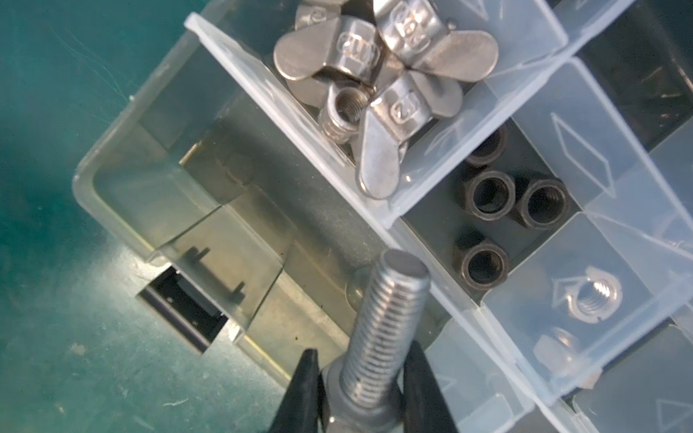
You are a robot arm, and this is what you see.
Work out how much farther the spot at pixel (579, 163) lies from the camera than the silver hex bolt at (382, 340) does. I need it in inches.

1.2 inches

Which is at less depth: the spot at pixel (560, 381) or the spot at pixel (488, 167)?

the spot at pixel (560, 381)

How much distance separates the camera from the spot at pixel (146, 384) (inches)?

6.5 inches

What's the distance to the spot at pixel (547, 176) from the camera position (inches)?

5.0 inches

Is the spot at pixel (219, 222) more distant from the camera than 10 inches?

no

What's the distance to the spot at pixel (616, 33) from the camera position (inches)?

4.8 inches

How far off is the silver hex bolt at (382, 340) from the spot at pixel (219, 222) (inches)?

3.4 inches

